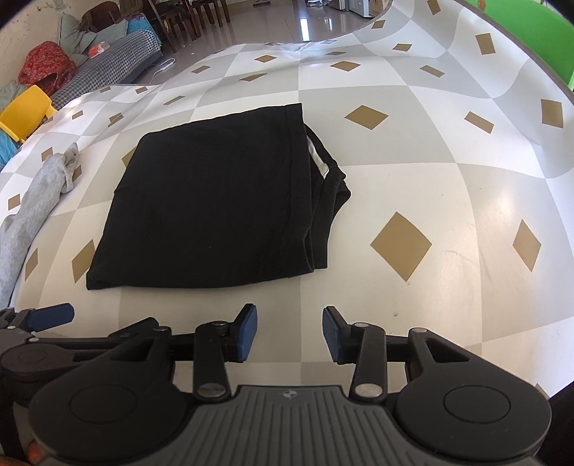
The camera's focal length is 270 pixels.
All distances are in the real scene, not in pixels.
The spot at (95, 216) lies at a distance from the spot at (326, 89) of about 15.3 in.
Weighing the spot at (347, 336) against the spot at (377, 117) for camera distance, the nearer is the spot at (347, 336).
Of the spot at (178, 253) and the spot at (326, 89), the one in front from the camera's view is the spot at (178, 253).
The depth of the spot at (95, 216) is 11.7 in.
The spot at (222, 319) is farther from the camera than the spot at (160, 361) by 5.6 in.
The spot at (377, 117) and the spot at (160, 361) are 13.6 in apart.
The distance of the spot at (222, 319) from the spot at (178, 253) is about 2.7 in.
